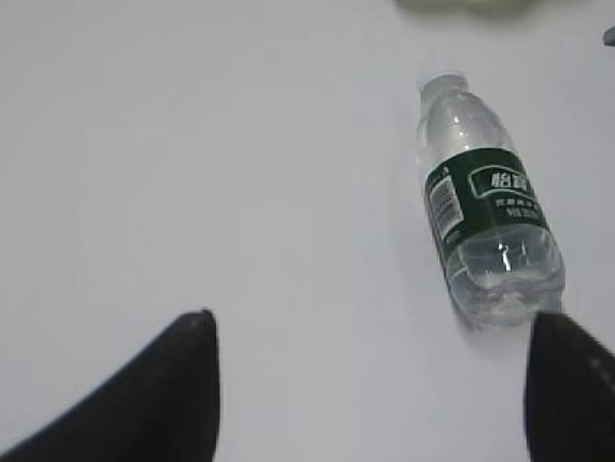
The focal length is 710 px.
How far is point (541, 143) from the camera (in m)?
0.47
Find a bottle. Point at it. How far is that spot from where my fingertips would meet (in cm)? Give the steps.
Where the fingertips would meet: at (370, 382), depth ≈ 12.0 cm
Bottle: at (496, 247), depth ≈ 36.2 cm
Forward = object depth - fingertip depth = 36.2 - 12.0 = 24.2 cm
Right of the fingertips ≈ 7.0 cm
Down from the fingertips ≈ 0.3 cm
Straight-line distance = sqrt(forward^2 + right^2 + down^2) = sqrt(24.2^2 + 7.0^2 + 0.3^2) = 25.2 cm
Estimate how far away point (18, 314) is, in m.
0.41
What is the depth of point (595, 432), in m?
0.09
